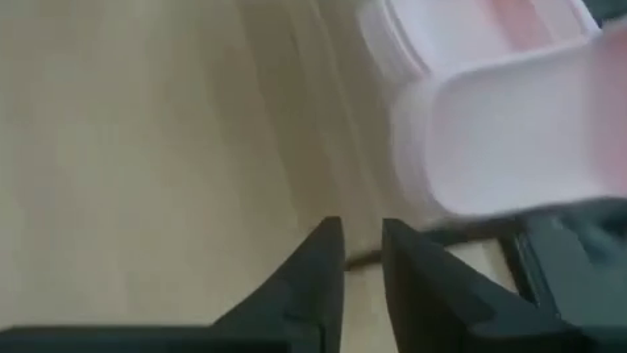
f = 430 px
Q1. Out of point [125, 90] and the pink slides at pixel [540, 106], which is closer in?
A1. the pink slides at pixel [540, 106]

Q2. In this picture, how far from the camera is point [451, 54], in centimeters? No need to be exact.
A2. 22 centimeters

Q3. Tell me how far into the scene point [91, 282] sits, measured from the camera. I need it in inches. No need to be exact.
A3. 11 inches

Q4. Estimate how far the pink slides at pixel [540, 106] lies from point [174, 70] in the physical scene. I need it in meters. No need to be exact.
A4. 0.27 meters

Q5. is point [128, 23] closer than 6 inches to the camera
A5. no

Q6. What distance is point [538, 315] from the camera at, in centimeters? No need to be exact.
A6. 6 centimeters

